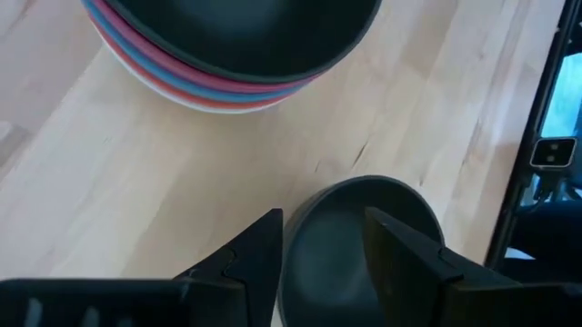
From the current fingertip position, the red bowl at pixel [173, 64] is reached by moving 0.066 m left, 0.053 m up and 0.046 m forward.
